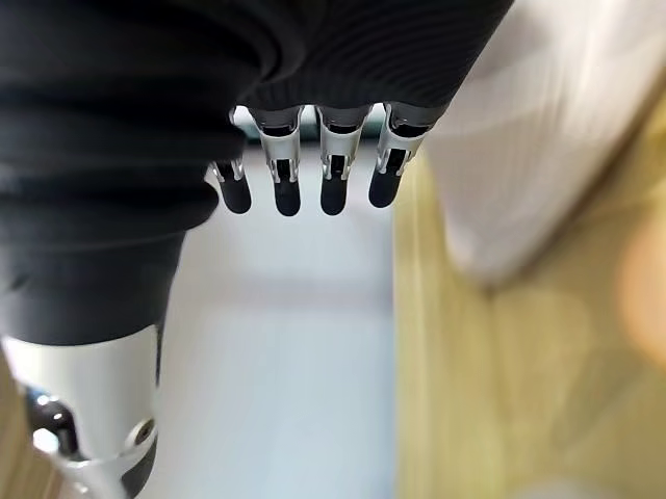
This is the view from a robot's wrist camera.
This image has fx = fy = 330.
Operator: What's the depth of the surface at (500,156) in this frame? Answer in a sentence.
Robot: The distance between the lens and the surface at (500,156) is 184 mm.
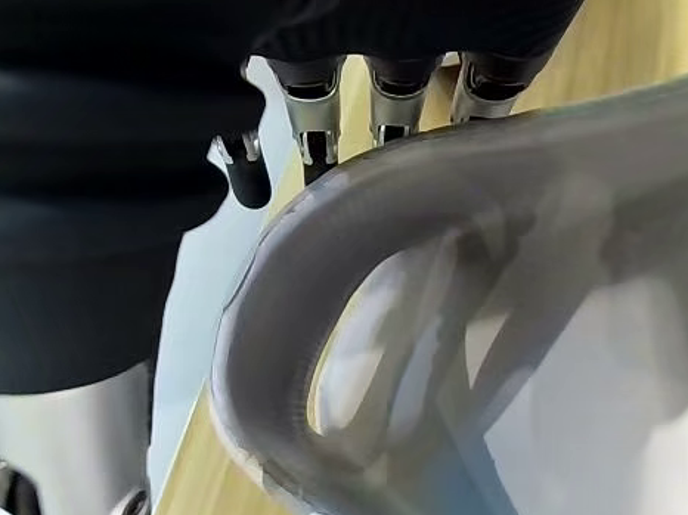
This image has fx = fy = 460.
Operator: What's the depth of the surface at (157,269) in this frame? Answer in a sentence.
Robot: The distance between the lens and the surface at (157,269) is 66 mm.
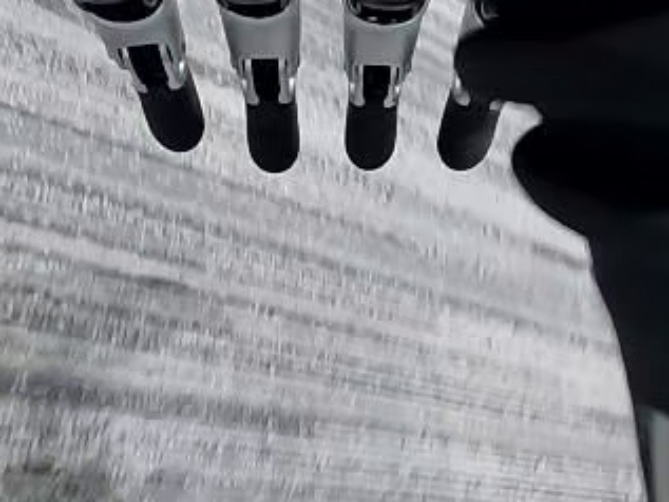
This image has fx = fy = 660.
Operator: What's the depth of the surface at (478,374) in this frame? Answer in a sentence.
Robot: The distance between the lens and the surface at (478,374) is 461 mm.
